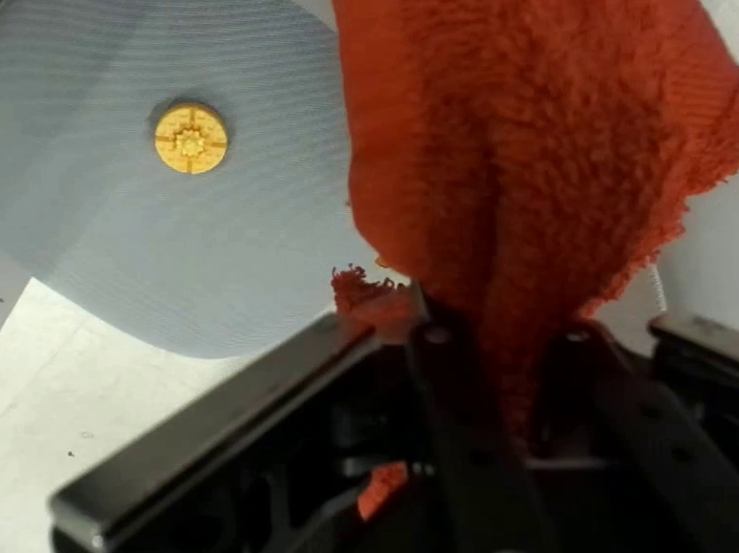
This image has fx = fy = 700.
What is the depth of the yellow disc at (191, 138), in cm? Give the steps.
Physical size ≈ 7.0 cm
Opposite edges: (155, 138), (227, 138)
Size in pixels = 227 − 155 = 72 px
Depth = focal length × physical size ÷ size in pixels = 700 × 7.0 ÷ 72 = 68.1 cm
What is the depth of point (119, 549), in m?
0.079
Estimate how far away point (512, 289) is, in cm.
13.7
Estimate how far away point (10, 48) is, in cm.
65.9
